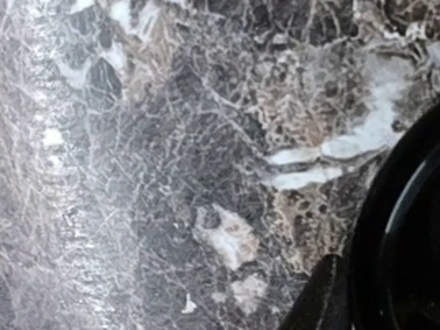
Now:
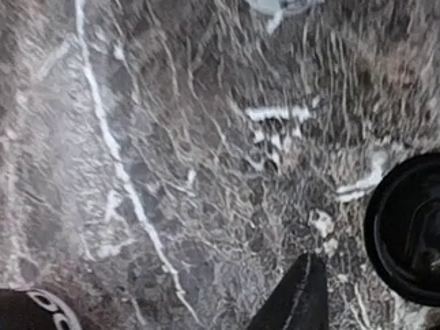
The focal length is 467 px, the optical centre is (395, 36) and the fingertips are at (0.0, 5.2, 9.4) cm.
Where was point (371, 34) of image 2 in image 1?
out of view
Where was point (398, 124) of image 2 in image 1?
out of view
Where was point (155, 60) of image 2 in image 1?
out of view
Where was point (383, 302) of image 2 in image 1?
out of view
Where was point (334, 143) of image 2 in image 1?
[272, 28]
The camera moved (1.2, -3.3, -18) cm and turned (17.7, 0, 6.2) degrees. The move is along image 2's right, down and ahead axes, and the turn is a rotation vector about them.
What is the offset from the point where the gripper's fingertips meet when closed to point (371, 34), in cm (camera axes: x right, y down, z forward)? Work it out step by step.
In image 1: out of view, so can't triangulate
Depth ≈ 30.1 cm
Right of the camera = (x - centre x) · depth / focal length = (371 - 395) · 30.1 / 467 = -1.5 cm
Down from the camera = (y - centre y) · depth / focal length = (34 - 36) · 30.1 / 467 = -0.1 cm
Offset = (right, down, depth) - fingertips = (-1.5, -0.1, 30.1) - (0.0, 5.2, 9.4) = (-1.5, -5.3, 20.7) cm
Is that point where the fingertips would close? no
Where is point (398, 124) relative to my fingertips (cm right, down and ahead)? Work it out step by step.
In image 1: out of view, so can't triangulate
Depth ≈ 28.4 cm
Right of the camera = (x - centre x) · depth / focal length = (398 - 395) · 28.4 / 467 = 0.2 cm
Down from the camera = (y - centre y) · depth / focal length = (124 - 36) · 28.4 / 467 = 5.4 cm
Offset = (right, down, depth) - fingertips = (0.2, 5.4, 28.4) - (0.0, 5.2, 9.4) = (0.2, 0.2, 19.0) cm
Is that point where the fingertips would close? no
